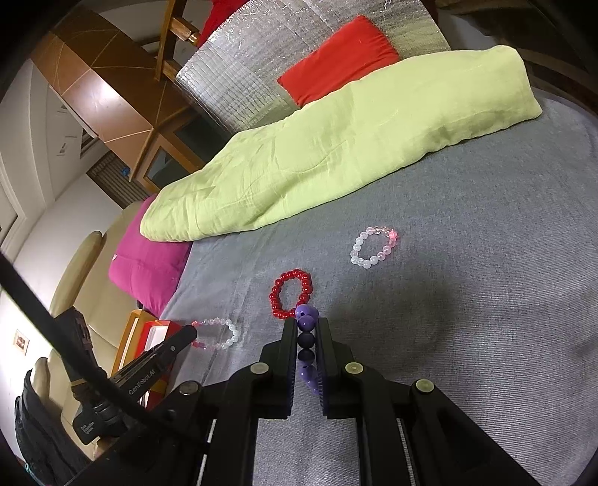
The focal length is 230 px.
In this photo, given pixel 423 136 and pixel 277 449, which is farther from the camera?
pixel 423 136

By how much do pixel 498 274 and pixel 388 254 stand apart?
0.099 metres

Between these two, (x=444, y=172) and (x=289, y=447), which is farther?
(x=444, y=172)

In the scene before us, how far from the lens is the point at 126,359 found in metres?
0.438

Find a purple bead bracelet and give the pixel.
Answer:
[307,340]

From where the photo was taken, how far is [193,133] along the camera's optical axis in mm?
820

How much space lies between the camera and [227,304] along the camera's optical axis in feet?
1.074

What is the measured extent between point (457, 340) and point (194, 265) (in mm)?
552

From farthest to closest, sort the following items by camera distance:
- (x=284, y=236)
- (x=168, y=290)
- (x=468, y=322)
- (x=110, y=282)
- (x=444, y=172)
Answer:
(x=110, y=282), (x=168, y=290), (x=284, y=236), (x=444, y=172), (x=468, y=322)

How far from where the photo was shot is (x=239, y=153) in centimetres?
50.5

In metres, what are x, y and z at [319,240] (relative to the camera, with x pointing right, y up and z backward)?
(0.020, 0.027, -0.273)

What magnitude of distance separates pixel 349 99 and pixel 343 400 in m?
0.377

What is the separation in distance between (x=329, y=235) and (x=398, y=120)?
0.559 feet

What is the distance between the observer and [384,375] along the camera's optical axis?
0.135 m

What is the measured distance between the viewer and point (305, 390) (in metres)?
0.165

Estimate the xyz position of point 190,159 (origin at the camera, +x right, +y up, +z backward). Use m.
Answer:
(-0.466, 0.432, -0.804)

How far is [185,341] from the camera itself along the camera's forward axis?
0.210m

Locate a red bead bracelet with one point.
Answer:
(290, 295)

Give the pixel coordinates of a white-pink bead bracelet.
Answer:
(374,247)

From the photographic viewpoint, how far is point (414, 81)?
0.199 meters
